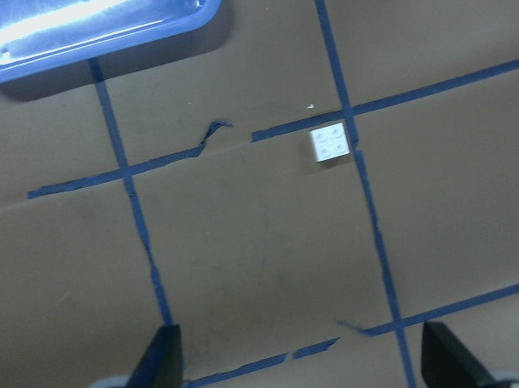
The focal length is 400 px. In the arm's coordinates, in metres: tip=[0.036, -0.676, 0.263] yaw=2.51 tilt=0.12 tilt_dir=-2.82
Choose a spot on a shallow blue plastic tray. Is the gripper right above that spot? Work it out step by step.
Shallow blue plastic tray: pixel (49, 26)
Where the gripper would land: (265, 242)
Offset right in the picture ≈ -0.213 m
Offset up in the picture ≈ 0.226 m
Picture right, in the arm's axes = (cos(yaw), sin(yaw)) = (cos(2.51), sin(2.51)) = (-0.807, 0.590)
Picture up, in the arm's axes = (-sin(yaw), cos(yaw)) = (-0.590, -0.807)
Move = offset right × picture right + offset up × picture up = -0.213 × (-0.807, 0.590) + 0.226 × (-0.590, -0.807) = (0.039, -0.308) m
New position = tip + move = (0.036, -0.676) + (0.039, -0.308) = (0.075, -0.984) m
Distance to move = √(0.039² + (-0.308)²) = 0.310 m
Lined up (within 0.02 m)? 0.310 ≥ 0.02, so no
